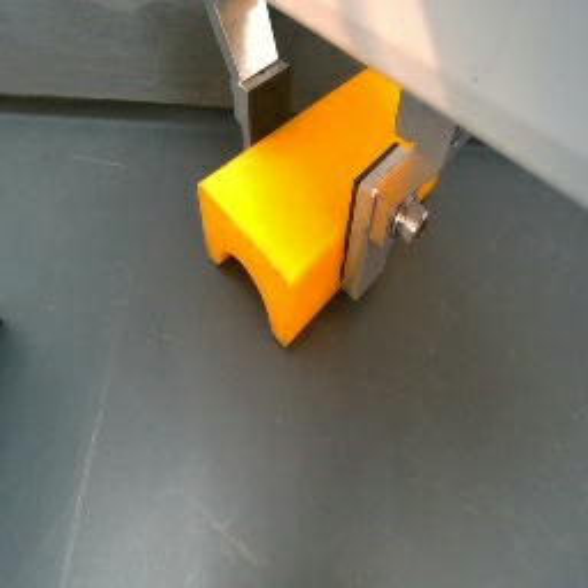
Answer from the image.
Operator: dist the spot at (47, 492) to the spot at (283, 258)? I need it in cm. Round it. Tell me briefly.
Robot: The distance is about 9 cm.
Operator: Between the spot at (426, 545) and the spot at (127, 556), how far is it? I need it in cm. Round it. Tell me briefly.
Robot: About 9 cm.
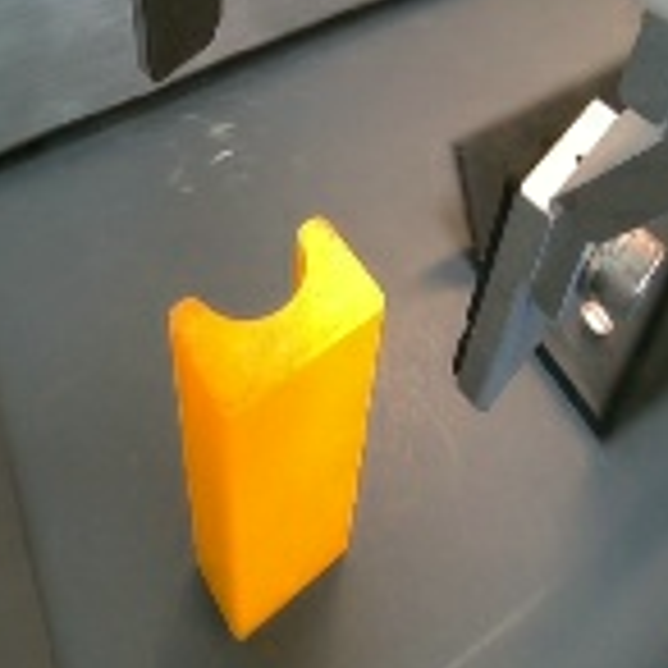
Operator: dist the spot at (391, 89) to the spot at (661, 606)? I need it in cm. Round it. Tell me briefly.
Robot: The distance is about 23 cm.
Operator: Between the spot at (221, 491) and the spot at (57, 249), how far is it? I need it in cm. Round it. Tell me briefly.
Robot: About 17 cm.
